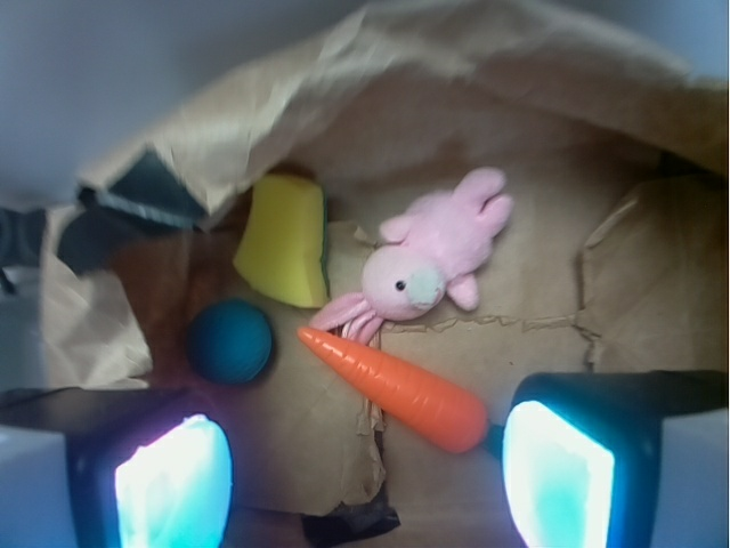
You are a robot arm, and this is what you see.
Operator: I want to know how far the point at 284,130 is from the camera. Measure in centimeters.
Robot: approx. 10.7 cm
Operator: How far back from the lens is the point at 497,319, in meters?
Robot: approx. 0.189 m
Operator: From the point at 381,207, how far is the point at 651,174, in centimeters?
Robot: approx. 13.2 cm
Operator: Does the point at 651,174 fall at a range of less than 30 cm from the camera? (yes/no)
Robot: yes
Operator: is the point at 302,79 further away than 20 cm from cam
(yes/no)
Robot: no
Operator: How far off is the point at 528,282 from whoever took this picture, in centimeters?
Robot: approx. 18.6 cm
